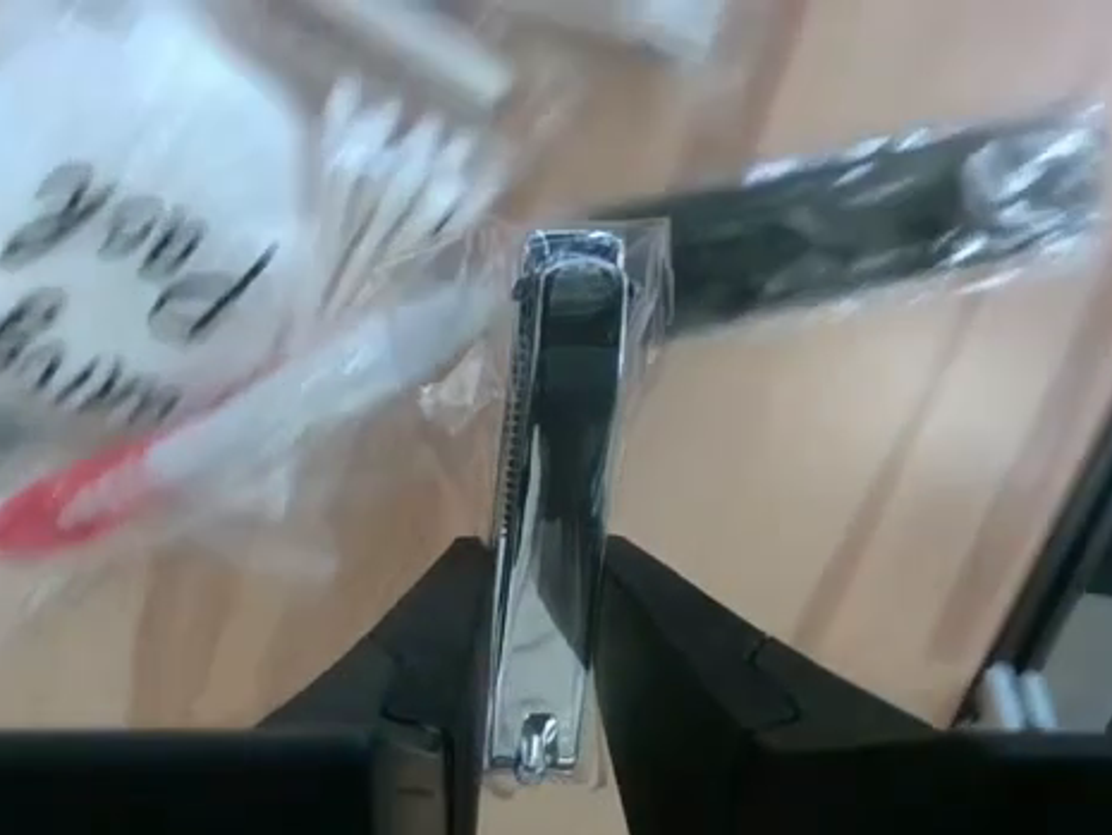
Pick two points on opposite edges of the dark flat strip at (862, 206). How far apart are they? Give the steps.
Real size ≈ 3.0 cm
Edges: (850, 150), (880, 285)
Size in the image = √((880 - 850)² + (285 - 150)²) = 138 px
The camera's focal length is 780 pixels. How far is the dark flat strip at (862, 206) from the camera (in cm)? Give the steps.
Depth = focal length × real size / size in the image = 780 × 3.0 / 138 = 17.0 cm
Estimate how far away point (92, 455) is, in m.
0.134
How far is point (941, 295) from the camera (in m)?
0.179
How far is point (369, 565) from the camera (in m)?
0.166
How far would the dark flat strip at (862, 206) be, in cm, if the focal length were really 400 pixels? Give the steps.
Depth = focal length × real size / size in the image = 400 × 3.0 / 138 = 8.7 cm
